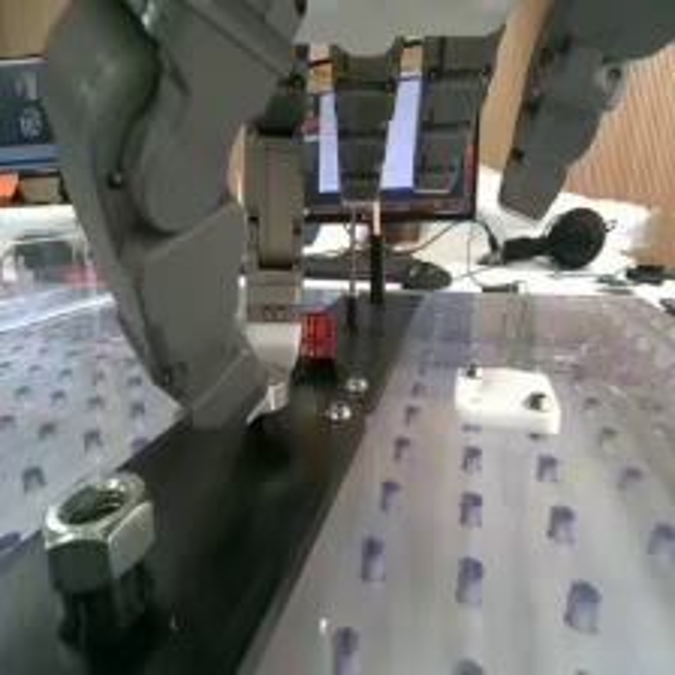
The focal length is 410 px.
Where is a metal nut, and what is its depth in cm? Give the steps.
Pixel: (103, 525)
Endpoints: (90, 481), (110, 582)
Size in pixels = √((110 − 90)² + (582 − 481)²) = 103 px
Real size ≈ 2.0 cm
Distance from the camera = focal length × real size ÷ size in pixels = 410 × 2.0 ÷ 103 = 8.0 cm
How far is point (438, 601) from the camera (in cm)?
9.2
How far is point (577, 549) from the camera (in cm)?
10.4
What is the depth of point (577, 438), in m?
0.150
